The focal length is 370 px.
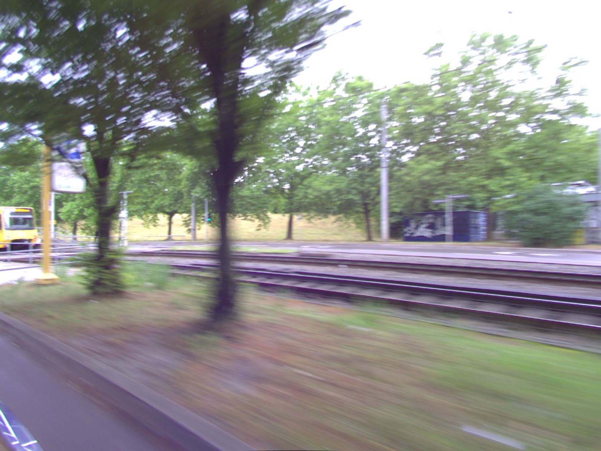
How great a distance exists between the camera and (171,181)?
44.1 m

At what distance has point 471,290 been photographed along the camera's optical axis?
8222 mm

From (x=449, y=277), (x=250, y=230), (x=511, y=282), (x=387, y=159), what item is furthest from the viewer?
(x=250, y=230)

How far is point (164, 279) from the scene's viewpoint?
27.0ft

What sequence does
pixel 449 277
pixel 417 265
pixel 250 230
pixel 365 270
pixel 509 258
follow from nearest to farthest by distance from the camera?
pixel 449 277, pixel 365 270, pixel 417 265, pixel 509 258, pixel 250 230

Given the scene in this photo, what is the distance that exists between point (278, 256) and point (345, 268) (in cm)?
660

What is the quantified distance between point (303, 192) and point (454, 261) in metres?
20.1

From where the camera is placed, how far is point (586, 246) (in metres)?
19.4

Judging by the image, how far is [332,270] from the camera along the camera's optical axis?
40.7 ft

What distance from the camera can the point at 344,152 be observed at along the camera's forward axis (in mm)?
28978

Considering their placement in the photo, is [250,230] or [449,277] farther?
[250,230]

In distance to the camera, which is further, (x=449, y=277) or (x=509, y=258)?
(x=509, y=258)

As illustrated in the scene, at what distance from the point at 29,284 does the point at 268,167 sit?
86.0 feet

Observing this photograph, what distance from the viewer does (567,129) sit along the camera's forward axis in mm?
22639

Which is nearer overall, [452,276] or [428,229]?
[452,276]

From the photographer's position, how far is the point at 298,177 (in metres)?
37.2

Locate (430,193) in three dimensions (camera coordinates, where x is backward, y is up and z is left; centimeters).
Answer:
(-2580, 215, -889)

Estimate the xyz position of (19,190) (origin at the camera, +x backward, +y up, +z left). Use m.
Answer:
(-54.82, 4.96, 41.49)

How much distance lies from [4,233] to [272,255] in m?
22.2

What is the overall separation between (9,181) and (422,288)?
70.7 metres

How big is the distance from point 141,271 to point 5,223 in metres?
26.8

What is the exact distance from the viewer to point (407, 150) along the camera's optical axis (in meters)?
26.5

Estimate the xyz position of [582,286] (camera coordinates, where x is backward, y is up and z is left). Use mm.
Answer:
(-8635, -1358, -6428)
